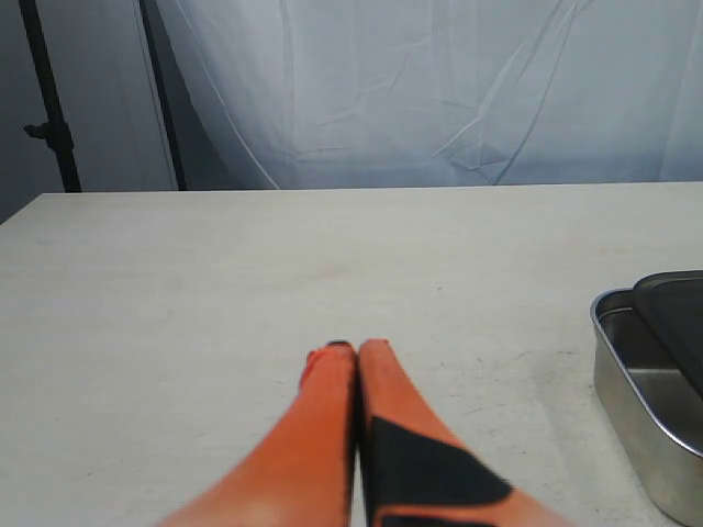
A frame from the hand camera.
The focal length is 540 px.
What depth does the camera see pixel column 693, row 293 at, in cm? In camera coordinates, pixel column 693, row 293 has a depth of 37.1 cm.
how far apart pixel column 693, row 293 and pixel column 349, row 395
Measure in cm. The distance of pixel column 693, row 293 from pixel column 349, row 395 is about 36.4 cm.
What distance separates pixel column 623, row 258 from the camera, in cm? Pixel column 623, row 258 has a depth from the camera of 53.4 cm.
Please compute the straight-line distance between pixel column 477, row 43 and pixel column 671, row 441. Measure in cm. Straight-line distance, pixel column 477, row 43 to pixel column 671, row 441: 53.7 cm.
